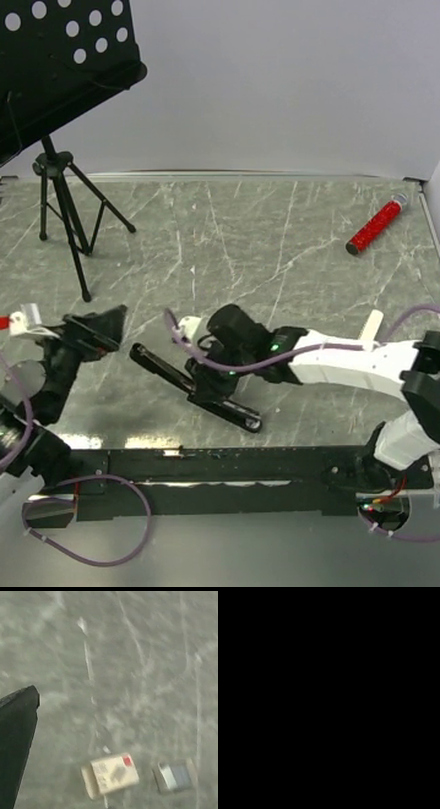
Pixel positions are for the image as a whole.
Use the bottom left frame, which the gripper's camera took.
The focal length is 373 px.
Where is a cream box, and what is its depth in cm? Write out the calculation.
Position in the image: (111, 774)
Edge pixels: (84, 783), (135, 766)
Size in the image = √((135 − 84)² + (783 − 766)²) = 54 px
Actual size ≈ 5.4 cm
Distance = focal length × actual size / size in the image = 373 × 5.4 / 54 = 37.3 cm
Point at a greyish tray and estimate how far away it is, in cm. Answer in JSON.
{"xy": [172, 776], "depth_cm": 42.2}
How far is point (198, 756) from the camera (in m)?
0.494
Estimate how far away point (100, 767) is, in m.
0.354
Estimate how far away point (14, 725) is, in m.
0.126
